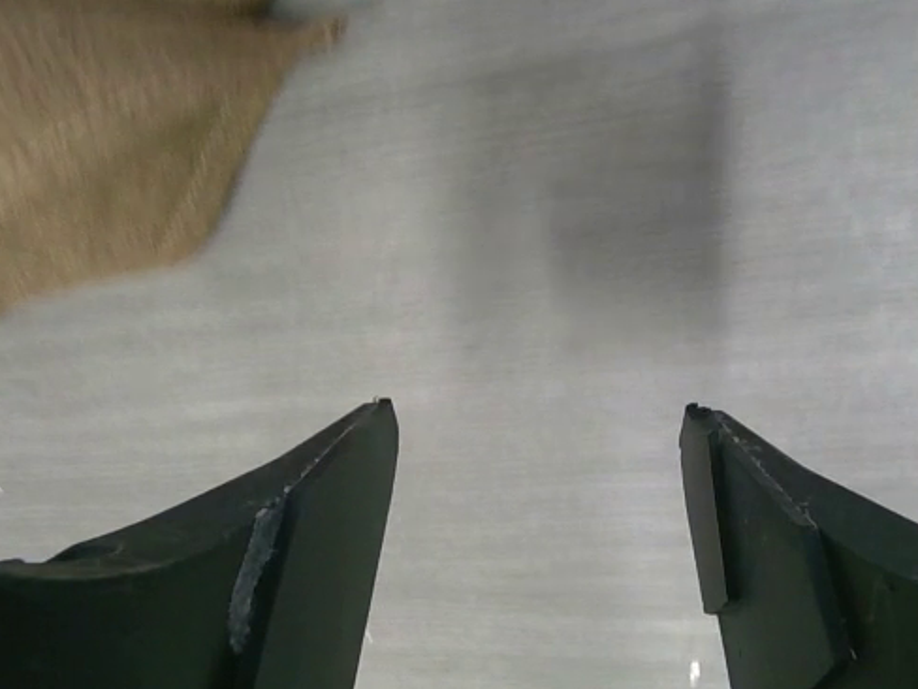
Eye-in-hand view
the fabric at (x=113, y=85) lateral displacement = Left by 111 millimeters.
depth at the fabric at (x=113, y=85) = 188 millimeters.
